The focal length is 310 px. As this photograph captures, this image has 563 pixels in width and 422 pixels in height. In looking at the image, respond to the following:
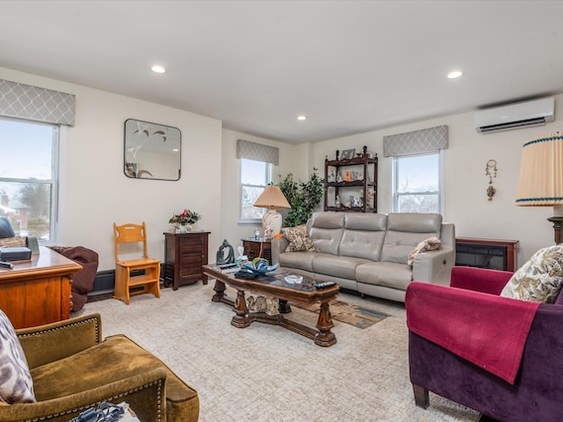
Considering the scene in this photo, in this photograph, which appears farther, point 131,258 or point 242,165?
point 242,165

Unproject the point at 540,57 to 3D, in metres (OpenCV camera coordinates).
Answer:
(2.37, -1.41, 2.94)

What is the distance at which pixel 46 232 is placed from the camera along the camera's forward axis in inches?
138

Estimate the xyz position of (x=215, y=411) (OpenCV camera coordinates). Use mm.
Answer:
(-344, 1038, 1616)

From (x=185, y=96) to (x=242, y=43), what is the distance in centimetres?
152

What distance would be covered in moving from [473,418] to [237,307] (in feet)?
6.01

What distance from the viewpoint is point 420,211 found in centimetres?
506

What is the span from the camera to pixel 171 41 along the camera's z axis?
8.64ft

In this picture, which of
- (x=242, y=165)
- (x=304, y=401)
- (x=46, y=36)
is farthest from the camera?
(x=242, y=165)

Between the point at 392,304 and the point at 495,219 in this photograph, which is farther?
the point at 495,219

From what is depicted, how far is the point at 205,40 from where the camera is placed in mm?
2622

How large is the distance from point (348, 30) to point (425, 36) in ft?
2.11

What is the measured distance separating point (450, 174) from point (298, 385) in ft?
13.2

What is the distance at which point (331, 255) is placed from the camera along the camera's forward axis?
4264 millimetres

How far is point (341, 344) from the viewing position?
7.99 ft

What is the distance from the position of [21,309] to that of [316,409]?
154 cm

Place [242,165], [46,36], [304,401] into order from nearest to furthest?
[304,401]
[46,36]
[242,165]

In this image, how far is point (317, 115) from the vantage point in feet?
15.3

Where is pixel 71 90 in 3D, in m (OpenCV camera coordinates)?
(-2.39, -1.38, 3.52)

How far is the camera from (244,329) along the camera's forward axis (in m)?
2.71

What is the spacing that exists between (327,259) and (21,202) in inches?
139

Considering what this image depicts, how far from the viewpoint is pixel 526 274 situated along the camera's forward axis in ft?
5.00

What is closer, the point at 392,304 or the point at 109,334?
the point at 109,334
